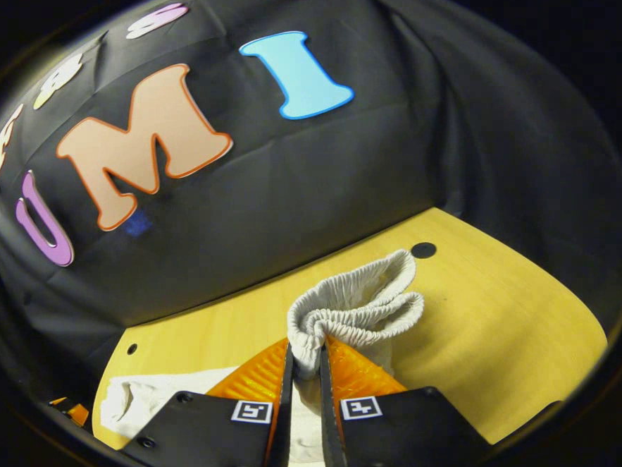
> please estimate depth for the point at 181,249
484 mm
> camera to the point at 217,96 distance pls
352 mm
> Tell me the distance from the viewpoint to the point at 279,121.
420 mm
> Check the photo: how much farther is the point at 278,300 than the point at 289,106?
76 mm
> Given 800 mm, is the point at 413,287 nearer the camera than that? Reply YES or NO.
YES
> So how far away from us is the point at 235,147 in this picture?
423 mm
> Could you work out the distance between the point at 289,106 and the point at 217,96?
154 mm
